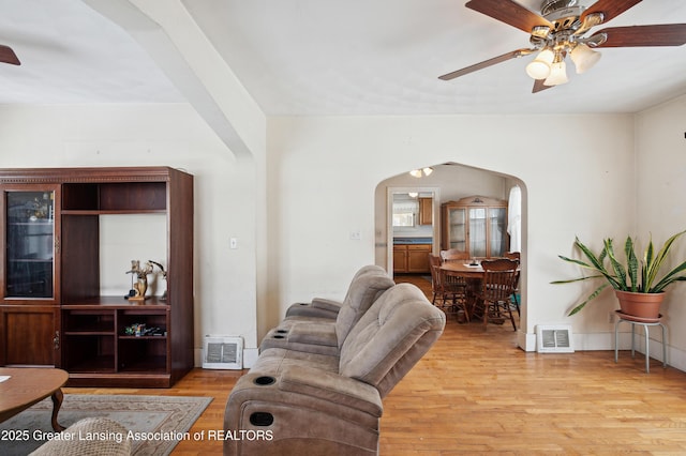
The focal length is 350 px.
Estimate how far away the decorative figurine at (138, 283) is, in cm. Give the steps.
Edge pixels: (139, 260), (135, 301)
Actual size ~ 37.8 cm
Size in pixels = sqrt((139 - 135)**2 + (301 - 260)**2) = 41 px
Depth = focal length * actual size / size in pixels = 350 * 37.8 / 41 = 322.7 cm
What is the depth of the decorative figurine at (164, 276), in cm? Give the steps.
Edge pixels: (151, 260), (165, 298)
Actual size ~ 40.0 cm
Size in pixels = sqrt((165 - 151)**2 + (298 - 260)**2) = 40 px
Depth = focal length * actual size / size in pixels = 350 * 40.0 / 40 = 350.0 cm
